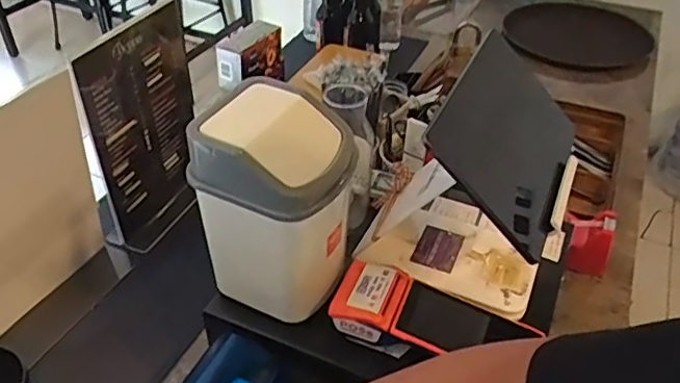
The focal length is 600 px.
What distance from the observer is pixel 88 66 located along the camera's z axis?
71.9cm

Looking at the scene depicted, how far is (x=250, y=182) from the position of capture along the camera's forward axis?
0.536 m

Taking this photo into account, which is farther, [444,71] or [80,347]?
[444,71]

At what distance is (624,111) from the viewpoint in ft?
3.640

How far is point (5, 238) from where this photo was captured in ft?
2.294

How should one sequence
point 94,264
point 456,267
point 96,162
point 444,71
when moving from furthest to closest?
point 444,71 → point 94,264 → point 96,162 → point 456,267

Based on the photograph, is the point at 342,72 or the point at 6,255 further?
the point at 342,72

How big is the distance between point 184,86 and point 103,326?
1.265 ft

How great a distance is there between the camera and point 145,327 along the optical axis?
3.096 ft

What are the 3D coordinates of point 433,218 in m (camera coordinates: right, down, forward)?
(0.119, 0.034, 0.770)

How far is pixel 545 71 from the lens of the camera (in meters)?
1.270

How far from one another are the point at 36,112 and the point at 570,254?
2.310 ft

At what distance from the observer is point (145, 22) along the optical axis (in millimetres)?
788

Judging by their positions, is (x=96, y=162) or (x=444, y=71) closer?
(x=96, y=162)

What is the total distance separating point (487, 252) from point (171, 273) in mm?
492

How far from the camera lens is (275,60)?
3.561ft

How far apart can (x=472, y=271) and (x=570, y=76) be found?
759mm

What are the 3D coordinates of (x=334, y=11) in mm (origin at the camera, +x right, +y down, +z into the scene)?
(-11, -350, 1174)

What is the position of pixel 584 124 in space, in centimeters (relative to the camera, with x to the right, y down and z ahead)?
(44.2, -12.1, 108.9)

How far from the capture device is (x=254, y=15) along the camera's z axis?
272.6cm

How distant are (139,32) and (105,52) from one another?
0.071m

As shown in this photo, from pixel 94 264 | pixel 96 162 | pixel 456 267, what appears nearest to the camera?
pixel 456 267

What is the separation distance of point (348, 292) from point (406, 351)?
82 millimetres
